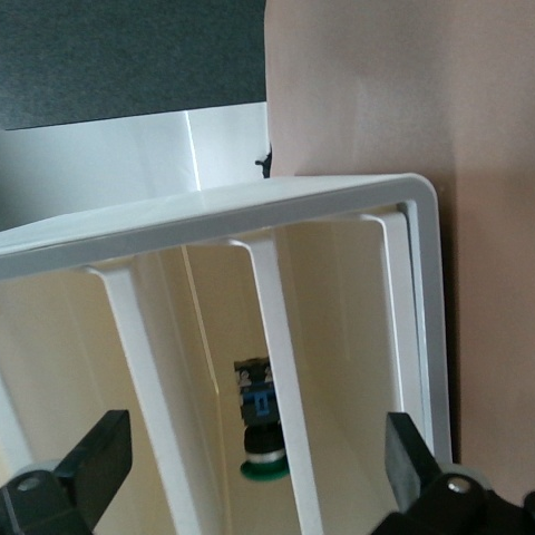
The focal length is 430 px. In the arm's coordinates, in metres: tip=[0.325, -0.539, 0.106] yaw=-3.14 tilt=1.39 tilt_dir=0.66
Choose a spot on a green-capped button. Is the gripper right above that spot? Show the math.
Green-capped button: at (260, 428)
Where the gripper would land: (518, 373)
Error right in the picture ≈ -0.068 m
Error up in the picture ≈ -0.121 m
Picture right, in the arm's axes = (cos(yaw), sin(yaw)) = (cos(-3.14), sin(-3.14)) = (-1.000, -0.002)
Picture up, in the arm's axes = (-sin(yaw), cos(yaw)) = (0.002, -1.000)
Move = error right × picture right + error up × picture up = -0.068 × (-1.000, -0.002) + (-0.121) × (0.002, -1.000) = (0.068, 0.121) m
Target = tip + move = (0.325, -0.539) + (0.068, 0.121) = (0.393, -0.418) m
Length of the move = √(0.068² + 0.121²) = 0.139 m
Lined up (within 0.02 m)? 0.139 ≥ 0.02, so no
